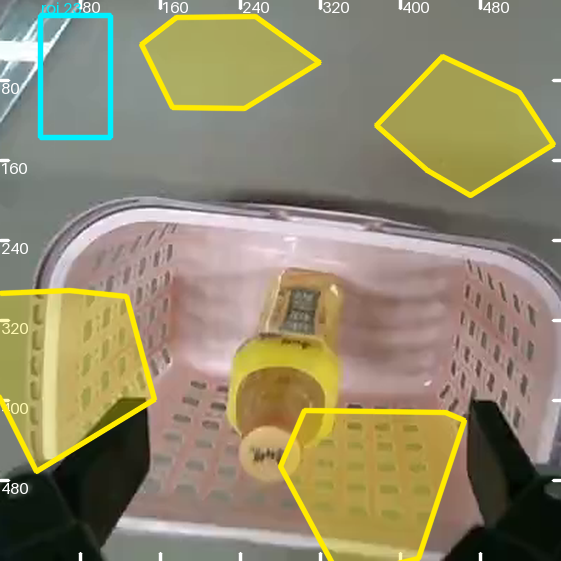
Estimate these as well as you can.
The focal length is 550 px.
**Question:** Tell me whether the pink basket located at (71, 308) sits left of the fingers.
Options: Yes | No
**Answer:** Yes

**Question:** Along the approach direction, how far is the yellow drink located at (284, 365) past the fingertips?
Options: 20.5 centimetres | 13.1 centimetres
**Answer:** 13.1 centimetres

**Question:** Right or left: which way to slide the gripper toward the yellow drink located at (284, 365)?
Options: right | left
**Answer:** left

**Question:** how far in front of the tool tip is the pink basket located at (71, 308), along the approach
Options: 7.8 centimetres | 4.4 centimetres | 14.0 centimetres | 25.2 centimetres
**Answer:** 14.0 centimetres

